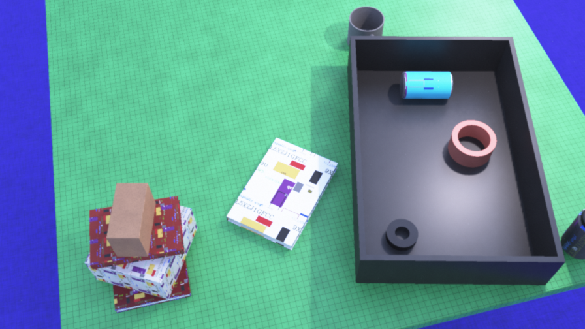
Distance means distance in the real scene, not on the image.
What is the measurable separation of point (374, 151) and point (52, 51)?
91.1 cm

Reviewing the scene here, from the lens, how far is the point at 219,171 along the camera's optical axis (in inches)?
58.79

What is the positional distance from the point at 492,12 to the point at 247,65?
706 mm

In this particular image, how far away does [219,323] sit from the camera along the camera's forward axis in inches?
50.99

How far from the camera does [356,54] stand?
5.243ft

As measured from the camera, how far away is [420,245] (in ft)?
4.530

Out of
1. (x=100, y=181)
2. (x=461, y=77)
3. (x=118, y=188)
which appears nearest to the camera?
(x=118, y=188)

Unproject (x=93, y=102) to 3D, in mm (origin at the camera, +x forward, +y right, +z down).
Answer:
(1609, -508, -158)

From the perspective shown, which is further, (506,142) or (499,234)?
(506,142)

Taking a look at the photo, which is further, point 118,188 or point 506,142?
point 506,142

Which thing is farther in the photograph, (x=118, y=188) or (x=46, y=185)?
(x=46, y=185)

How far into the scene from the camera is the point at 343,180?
1.475 metres

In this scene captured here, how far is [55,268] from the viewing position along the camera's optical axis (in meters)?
2.043

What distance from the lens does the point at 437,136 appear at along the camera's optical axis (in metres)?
1.535

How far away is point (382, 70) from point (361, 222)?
1.726 feet

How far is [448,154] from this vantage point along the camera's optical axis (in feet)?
4.945

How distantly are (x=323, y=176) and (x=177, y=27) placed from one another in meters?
0.637

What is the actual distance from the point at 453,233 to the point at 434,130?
281mm

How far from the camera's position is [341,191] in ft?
4.788

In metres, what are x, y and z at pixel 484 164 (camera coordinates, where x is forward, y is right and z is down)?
(1.491, 0.455, -0.001)

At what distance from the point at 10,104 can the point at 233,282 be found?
1.509 metres

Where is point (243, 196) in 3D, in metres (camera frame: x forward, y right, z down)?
(1.432, -0.111, 0.072)

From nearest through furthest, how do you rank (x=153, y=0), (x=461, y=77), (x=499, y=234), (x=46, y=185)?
(x=499, y=234) < (x=461, y=77) < (x=153, y=0) < (x=46, y=185)
